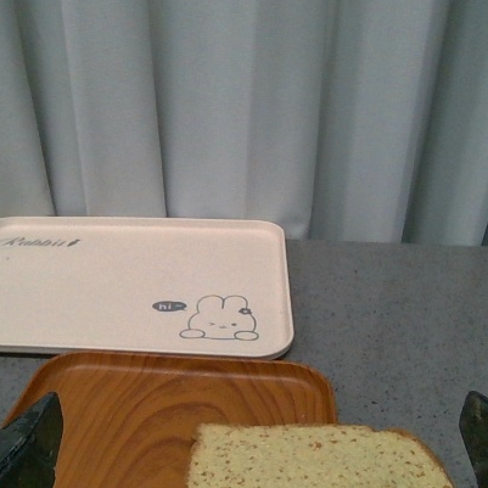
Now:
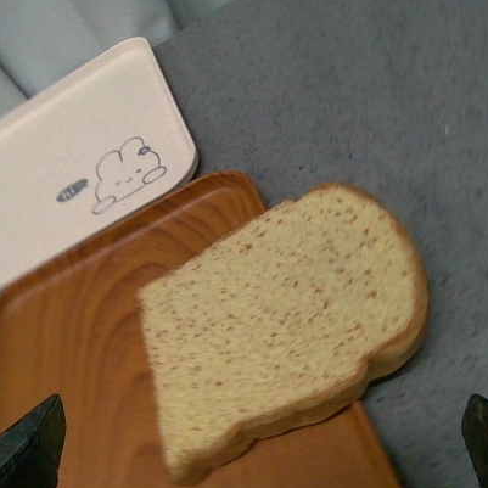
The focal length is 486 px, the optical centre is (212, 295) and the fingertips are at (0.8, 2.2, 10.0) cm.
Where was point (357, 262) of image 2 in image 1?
out of view
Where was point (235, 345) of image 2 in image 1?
out of view
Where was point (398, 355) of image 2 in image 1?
out of view
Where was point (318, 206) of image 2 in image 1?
[392, 446]
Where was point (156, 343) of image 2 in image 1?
[199, 480]
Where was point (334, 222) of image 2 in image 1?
[402, 467]
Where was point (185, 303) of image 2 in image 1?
[241, 460]
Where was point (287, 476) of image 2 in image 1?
out of view
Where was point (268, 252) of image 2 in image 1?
[335, 460]
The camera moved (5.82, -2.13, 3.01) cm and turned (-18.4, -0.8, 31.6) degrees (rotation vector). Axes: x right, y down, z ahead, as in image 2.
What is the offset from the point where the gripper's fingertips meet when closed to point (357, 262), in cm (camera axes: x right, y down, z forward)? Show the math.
Same point in image 1: out of view, so can't triangulate
Depth by eye ≈ 21.8 cm
Right of the camera = (x - centre x) · depth / focal length = (357 - 212) · 21.8 / 486 = 6.5 cm
Down from the camera = (y - centre y) · depth / focal length = (262 - 295) · 21.8 / 486 = -1.5 cm
From the fingertips = (right, down, depth) - fingertips = (6.5, -1.5, 21.8) - (0.8, 2.2, 10.0) = (5.7, -3.7, 11.8) cm
Between the fingers? no
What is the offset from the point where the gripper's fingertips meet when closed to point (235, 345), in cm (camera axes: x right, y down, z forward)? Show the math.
Same point in image 1: out of view, so can't triangulate
Depth by eye ≈ 23.1 cm
Right of the camera = (x - centre x) · depth / focal length = (235 - 212) · 23.1 / 486 = 1.1 cm
Down from the camera = (y - centre y) · depth / focal length = (345 - 295) · 23.1 / 486 = 2.4 cm
From the fingertips = (right, down, depth) - fingertips = (1.1, 2.4, 23.1) - (0.8, 2.2, 10.0) = (0.3, 0.2, 13.1) cm
Between the fingers? no
